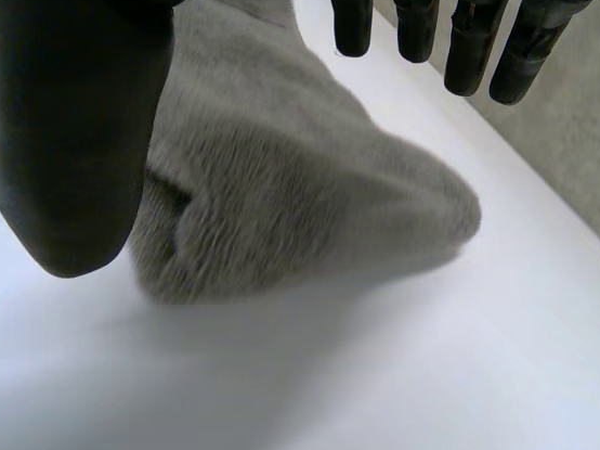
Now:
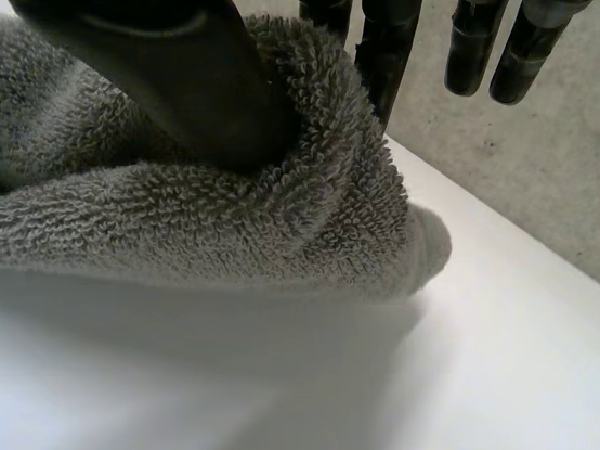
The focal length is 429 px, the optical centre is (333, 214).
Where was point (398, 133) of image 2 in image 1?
[523, 145]
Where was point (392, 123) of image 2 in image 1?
[518, 132]
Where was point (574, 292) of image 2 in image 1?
out of view
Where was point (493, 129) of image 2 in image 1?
out of view
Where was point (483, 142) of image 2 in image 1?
out of view
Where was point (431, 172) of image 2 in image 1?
[554, 200]
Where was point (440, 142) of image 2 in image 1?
[571, 167]
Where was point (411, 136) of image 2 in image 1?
[536, 153]
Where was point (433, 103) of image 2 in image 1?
[575, 121]
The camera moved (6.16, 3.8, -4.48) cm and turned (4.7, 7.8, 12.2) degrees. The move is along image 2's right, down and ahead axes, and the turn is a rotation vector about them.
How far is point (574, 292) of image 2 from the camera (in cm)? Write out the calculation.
In image 1: out of view, so can't triangulate
Estimated depth ~ 53.6 cm
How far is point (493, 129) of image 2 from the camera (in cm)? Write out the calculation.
In image 1: out of view, so can't triangulate
Estimated depth ~ 62.7 cm
